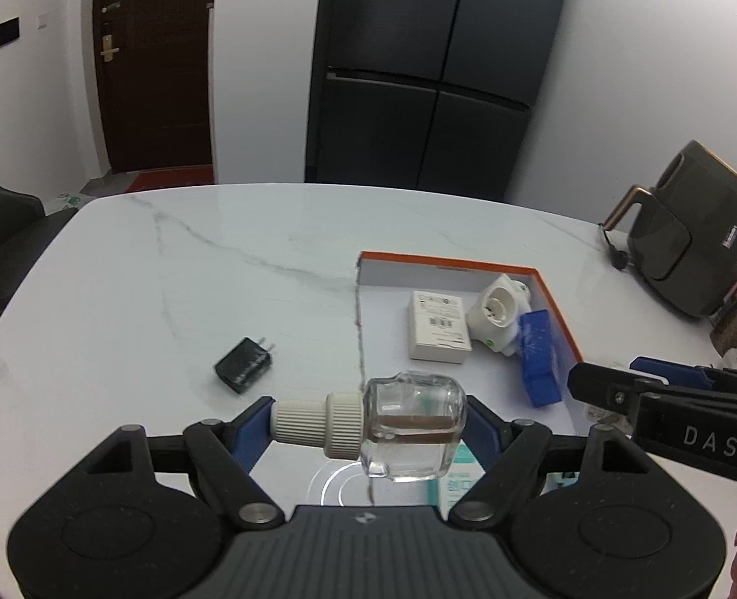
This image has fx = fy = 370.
- white lamp socket pixel: column 500, row 314
- the black charger at column 244, row 365–pixel column 503, row 368 distance: 259 millimetres
- the white labelled carton at column 439, row 333 z-depth: 355 millimetres
